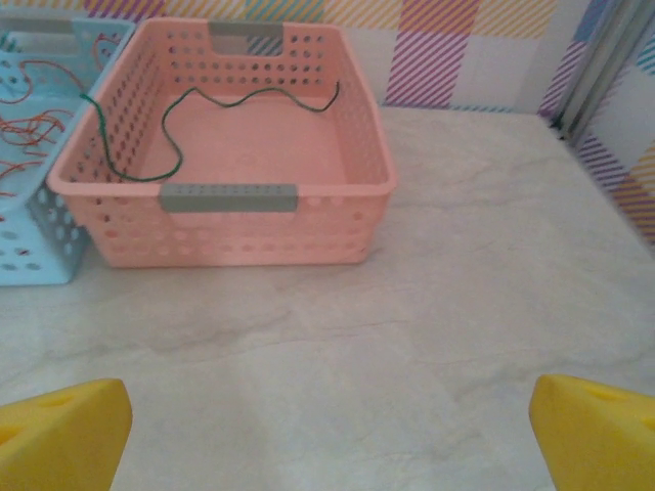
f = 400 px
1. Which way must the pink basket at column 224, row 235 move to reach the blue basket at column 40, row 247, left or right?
left
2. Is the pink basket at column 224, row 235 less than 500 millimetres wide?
yes
